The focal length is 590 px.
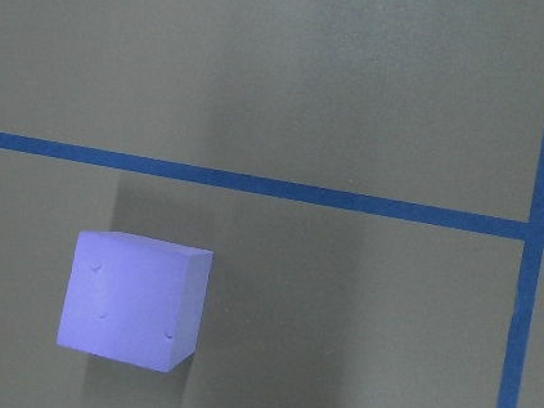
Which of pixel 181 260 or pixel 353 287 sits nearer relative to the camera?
pixel 181 260

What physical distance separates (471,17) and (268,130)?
13.3 cm

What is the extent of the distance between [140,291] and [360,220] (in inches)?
5.25

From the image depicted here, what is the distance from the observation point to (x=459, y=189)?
34.5 centimetres

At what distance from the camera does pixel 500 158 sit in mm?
344

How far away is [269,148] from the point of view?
0.36m

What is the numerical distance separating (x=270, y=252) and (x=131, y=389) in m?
0.12

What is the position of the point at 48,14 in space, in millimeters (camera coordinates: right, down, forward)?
(-146, -124, 376)

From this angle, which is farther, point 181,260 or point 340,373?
point 340,373

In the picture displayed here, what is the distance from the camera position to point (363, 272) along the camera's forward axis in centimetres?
34.8

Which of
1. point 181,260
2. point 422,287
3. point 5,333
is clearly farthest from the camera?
point 5,333

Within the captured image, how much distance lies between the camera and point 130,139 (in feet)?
1.20

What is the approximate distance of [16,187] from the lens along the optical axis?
37.3 centimetres

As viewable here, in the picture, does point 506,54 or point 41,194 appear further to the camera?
point 41,194

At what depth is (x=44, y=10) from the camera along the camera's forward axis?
0.38m

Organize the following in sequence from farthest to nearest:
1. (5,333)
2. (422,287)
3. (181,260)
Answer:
(5,333) > (422,287) > (181,260)

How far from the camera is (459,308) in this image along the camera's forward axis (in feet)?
1.12

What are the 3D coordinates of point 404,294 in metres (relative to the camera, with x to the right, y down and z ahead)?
(0.075, 0.051, 0.346)

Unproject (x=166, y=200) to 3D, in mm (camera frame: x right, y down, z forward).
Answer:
(-65, -2, 363)

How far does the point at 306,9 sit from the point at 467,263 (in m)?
0.17

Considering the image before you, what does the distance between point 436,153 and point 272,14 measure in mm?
128

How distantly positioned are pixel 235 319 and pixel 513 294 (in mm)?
156

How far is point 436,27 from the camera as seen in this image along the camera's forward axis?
1.150 ft
